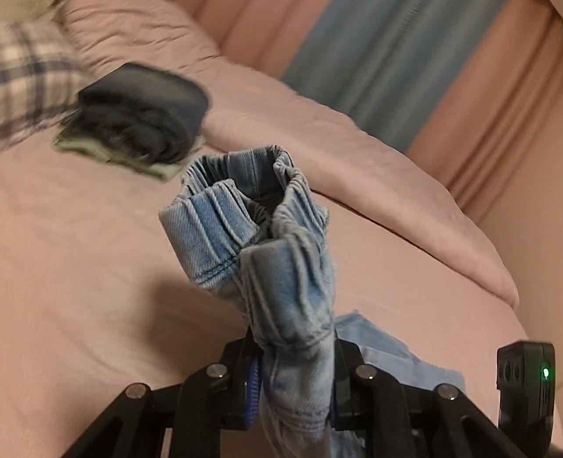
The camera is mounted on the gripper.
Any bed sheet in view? yes
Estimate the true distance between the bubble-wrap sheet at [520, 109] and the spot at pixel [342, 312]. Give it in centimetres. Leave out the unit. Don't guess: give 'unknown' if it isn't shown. unknown
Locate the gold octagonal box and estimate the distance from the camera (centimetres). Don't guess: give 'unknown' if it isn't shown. unknown
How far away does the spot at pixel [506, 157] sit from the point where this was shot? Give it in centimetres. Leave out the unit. 111
